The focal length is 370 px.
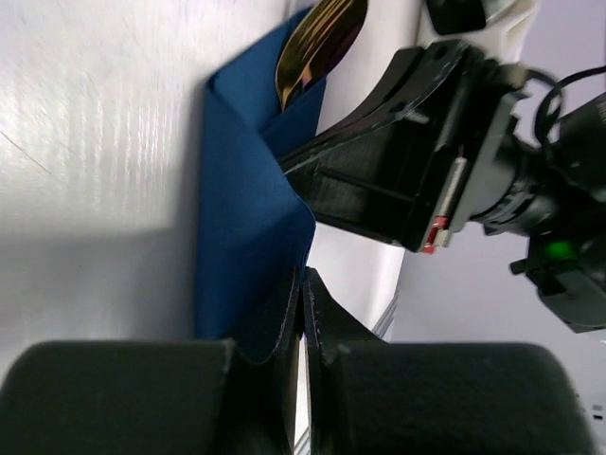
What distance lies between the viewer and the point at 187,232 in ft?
0.483

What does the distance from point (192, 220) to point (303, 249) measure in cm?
4.5

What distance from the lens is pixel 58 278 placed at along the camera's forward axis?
0.105m

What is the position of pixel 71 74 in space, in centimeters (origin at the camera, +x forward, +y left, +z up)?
(9.4, 5.6, 4.0)

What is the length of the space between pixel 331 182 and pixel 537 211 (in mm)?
123

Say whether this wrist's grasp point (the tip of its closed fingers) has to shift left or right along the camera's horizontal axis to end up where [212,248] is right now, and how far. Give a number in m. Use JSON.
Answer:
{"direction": "left", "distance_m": 0.031}

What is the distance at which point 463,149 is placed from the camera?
0.179 m

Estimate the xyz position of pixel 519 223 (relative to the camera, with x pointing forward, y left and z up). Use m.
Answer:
(0.210, -0.130, 0.004)

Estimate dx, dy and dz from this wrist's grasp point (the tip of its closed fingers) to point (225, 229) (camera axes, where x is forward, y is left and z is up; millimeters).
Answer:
(-5, 25, 18)

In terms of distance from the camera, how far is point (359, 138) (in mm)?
173

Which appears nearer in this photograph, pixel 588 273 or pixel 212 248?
pixel 212 248

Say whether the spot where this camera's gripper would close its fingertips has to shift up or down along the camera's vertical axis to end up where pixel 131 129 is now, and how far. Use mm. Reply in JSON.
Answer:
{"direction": "up", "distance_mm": 48}

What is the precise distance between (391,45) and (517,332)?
0.674 m

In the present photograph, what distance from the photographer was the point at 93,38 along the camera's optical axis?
0.096 meters

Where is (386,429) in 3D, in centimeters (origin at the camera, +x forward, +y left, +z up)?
(2.9, -0.7, -1.6)

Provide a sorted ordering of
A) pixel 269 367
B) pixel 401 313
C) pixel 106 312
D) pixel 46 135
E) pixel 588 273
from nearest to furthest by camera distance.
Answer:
pixel 269 367 < pixel 46 135 < pixel 106 312 < pixel 588 273 < pixel 401 313

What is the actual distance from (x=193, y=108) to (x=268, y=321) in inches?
3.30

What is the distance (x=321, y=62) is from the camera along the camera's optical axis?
18.7 cm

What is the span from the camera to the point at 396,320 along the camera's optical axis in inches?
34.17

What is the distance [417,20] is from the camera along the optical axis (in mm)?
381

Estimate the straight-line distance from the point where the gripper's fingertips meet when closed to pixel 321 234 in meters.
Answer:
0.142

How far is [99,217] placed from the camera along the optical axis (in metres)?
0.111

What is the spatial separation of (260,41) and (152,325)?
12.3 cm

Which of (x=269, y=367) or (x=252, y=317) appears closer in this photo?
(x=269, y=367)

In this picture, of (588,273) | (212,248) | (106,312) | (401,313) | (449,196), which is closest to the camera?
(106,312)

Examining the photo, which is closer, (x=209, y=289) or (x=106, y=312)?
(x=106, y=312)
